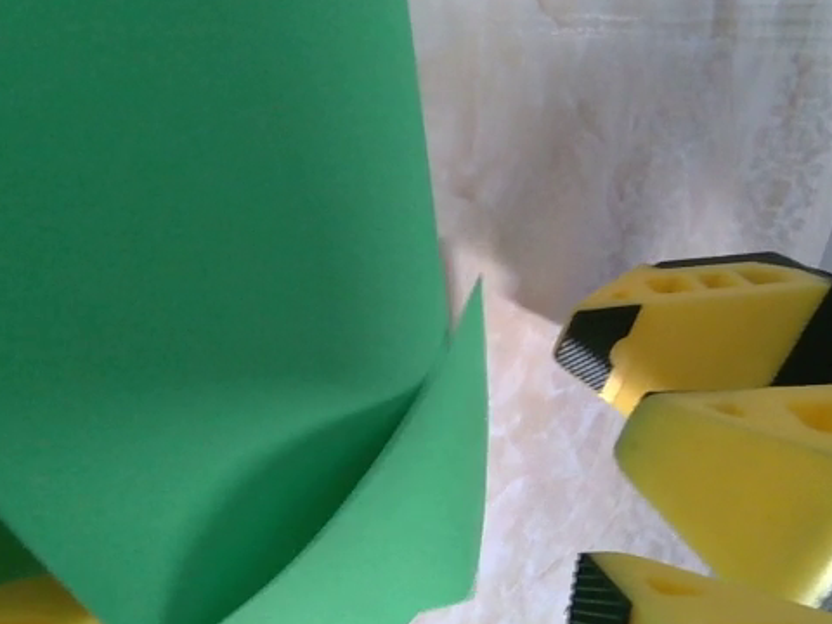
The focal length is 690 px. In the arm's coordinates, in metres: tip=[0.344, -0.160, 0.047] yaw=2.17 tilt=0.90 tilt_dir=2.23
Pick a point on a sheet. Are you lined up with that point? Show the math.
Sheet: pixel (141, 259)
Going straight down, the gripper lands at: (228, 495)
Offset right in the image ~ -0.011 m
Offset up in the image ~ 0.043 m
Image right, in the arm's axes = (cos(yaw), sin(yaw)) = (cos(2.17), sin(2.17)) = (-0.564, 0.826)
Image up, in the arm's axes = (-sin(yaw), cos(yaw)) = (-0.826, -0.564)
Move = offset right * image right + offset up * image up = -0.011 * (-0.564, 0.826) + 0.043 * (-0.826, -0.564) = (-0.029, -0.033) m
Goal = tip + move = (0.344, -0.160) + (-0.029, -0.033) = (0.315, -0.193) m
Length of the move = sqrt((-0.029)**2 + (-0.033)**2) = 0.044 m
Lined up (within 0.02 m)? 0.044 >= 0.02, so no
